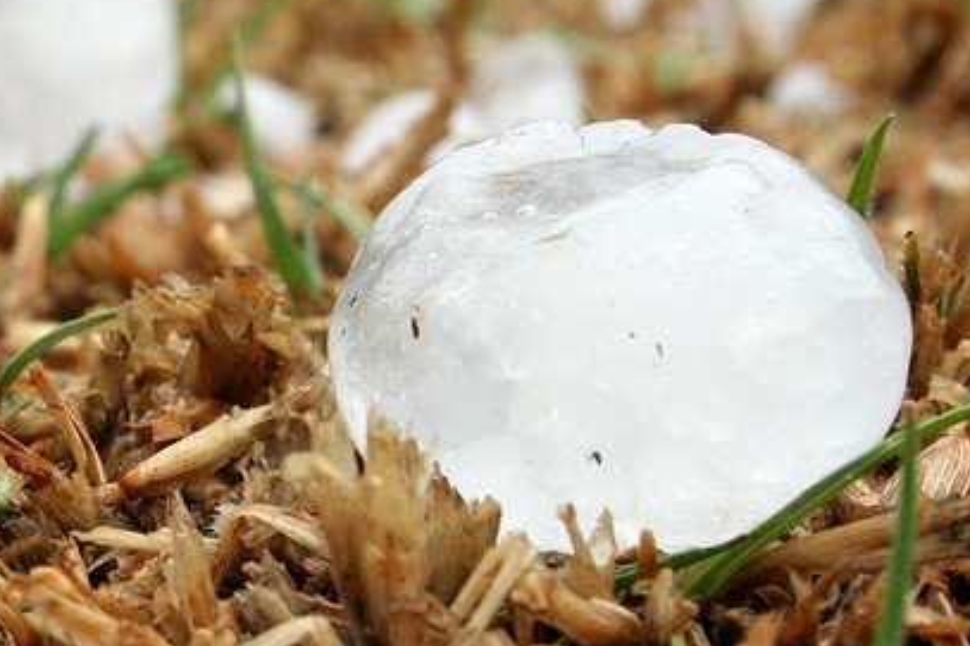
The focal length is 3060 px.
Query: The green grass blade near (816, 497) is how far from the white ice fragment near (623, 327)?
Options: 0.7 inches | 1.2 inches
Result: 0.7 inches
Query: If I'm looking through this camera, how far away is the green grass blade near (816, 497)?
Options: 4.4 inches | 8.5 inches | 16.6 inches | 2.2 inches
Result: 8.5 inches
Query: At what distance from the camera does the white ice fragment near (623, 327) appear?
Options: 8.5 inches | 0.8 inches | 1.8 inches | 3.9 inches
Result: 8.5 inches
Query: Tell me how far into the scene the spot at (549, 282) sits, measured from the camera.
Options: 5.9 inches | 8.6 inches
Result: 8.6 inches
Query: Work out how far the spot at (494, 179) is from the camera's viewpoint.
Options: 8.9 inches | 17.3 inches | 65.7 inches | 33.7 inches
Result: 8.9 inches
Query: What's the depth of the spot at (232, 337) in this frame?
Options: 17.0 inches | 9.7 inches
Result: 9.7 inches
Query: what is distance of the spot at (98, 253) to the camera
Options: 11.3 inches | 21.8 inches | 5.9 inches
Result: 11.3 inches
